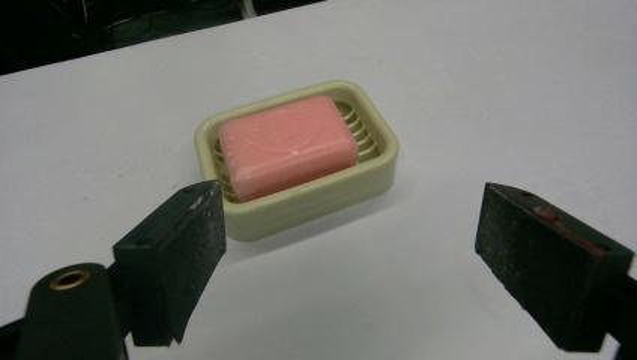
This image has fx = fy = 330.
At its longest, the pink soap bar measures roughly 74 mm.
